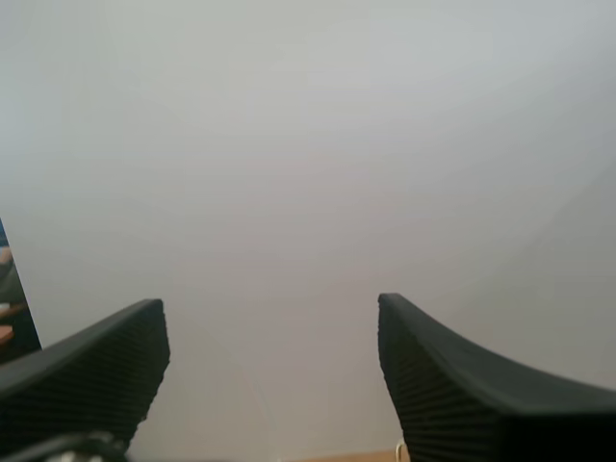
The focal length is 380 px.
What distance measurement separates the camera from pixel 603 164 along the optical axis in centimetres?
54.8

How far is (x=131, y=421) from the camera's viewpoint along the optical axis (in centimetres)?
10.0

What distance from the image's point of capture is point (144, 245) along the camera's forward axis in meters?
0.563

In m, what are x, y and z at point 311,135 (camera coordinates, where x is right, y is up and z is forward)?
(-0.005, 0.136, 0.539)

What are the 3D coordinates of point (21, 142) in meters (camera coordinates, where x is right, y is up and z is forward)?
(-0.408, 0.121, 0.515)

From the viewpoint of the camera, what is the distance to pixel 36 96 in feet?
1.662

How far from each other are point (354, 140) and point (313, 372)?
362mm

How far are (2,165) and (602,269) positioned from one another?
0.884 meters

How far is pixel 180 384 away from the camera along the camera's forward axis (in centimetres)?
59.5

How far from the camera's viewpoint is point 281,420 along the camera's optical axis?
0.598 m

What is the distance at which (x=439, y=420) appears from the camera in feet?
0.242

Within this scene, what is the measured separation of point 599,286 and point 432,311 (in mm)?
253

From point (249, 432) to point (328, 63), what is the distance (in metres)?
0.582

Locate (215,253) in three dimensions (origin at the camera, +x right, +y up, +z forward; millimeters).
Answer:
(-151, -36, 566)

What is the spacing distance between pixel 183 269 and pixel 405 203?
350 millimetres

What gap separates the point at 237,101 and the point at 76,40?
22.6cm

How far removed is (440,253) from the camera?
56.6cm

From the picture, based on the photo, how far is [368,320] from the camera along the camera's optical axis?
578 millimetres
